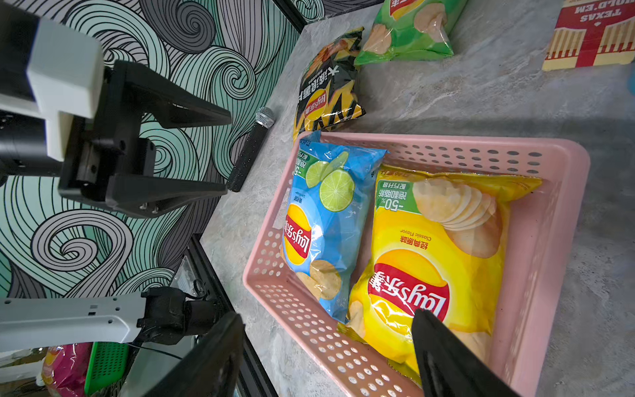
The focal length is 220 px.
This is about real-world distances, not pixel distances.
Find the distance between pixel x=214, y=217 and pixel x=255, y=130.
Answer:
Somewhere around 27 cm.
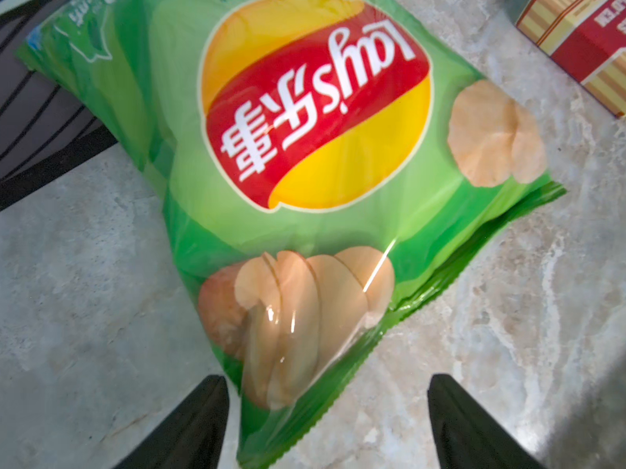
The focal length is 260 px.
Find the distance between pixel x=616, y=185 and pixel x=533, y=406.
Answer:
Somewhere around 13 cm.
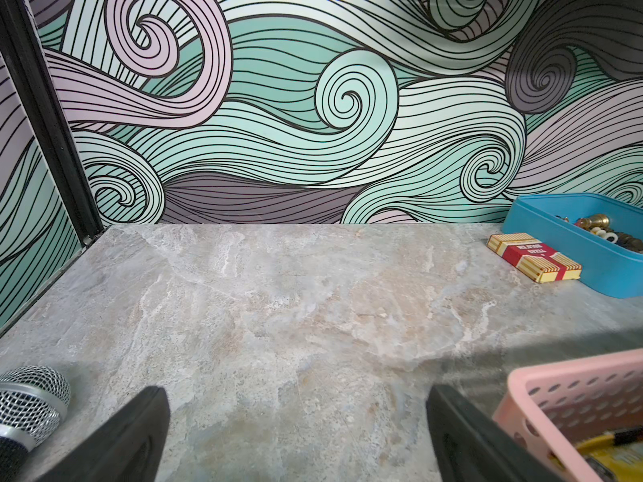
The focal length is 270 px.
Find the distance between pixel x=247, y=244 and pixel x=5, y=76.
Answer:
Somewhere around 35 cm.
